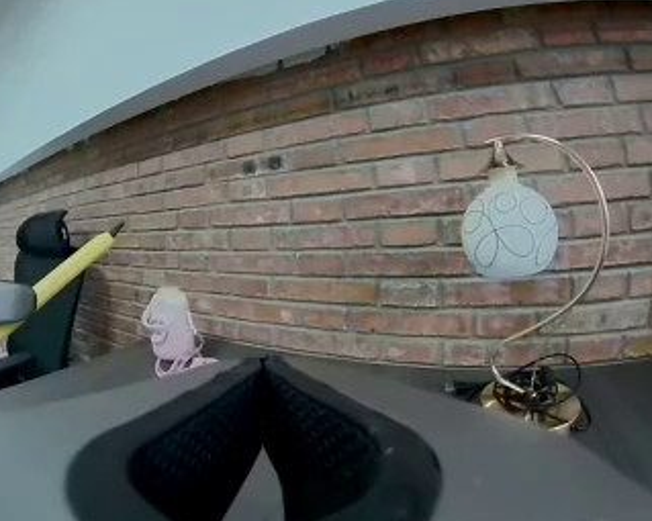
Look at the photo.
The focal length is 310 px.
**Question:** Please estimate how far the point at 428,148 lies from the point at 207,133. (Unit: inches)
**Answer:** 21.3 in

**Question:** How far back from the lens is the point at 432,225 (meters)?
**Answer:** 0.577 m

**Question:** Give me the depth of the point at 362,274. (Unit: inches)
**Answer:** 25.0 in

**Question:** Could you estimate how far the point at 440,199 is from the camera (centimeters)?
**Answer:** 56.4 cm

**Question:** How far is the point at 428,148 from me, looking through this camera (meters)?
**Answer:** 0.555 m

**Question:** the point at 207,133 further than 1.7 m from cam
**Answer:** No

